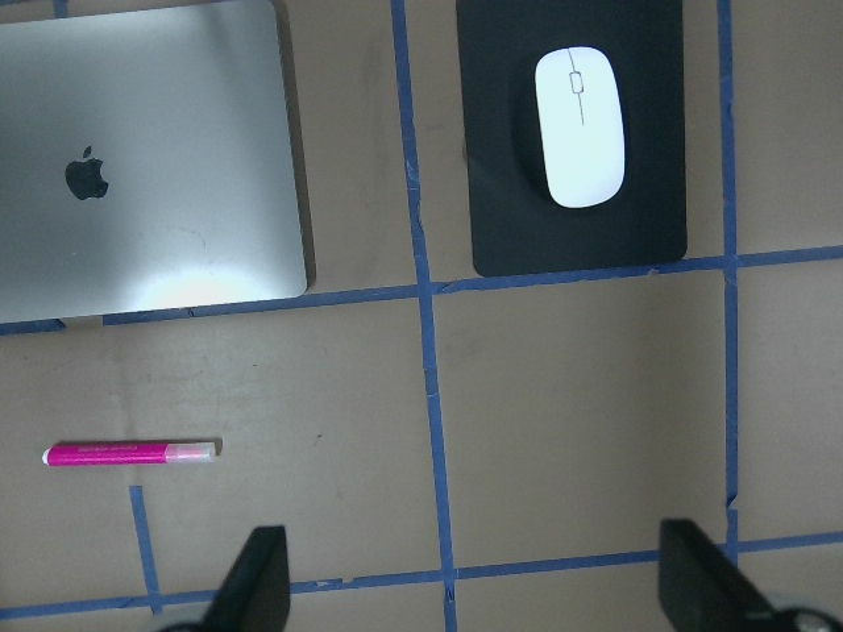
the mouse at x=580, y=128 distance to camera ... 17.2 inches
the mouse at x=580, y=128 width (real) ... 2.3 inches
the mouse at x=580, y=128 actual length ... 4.4 inches
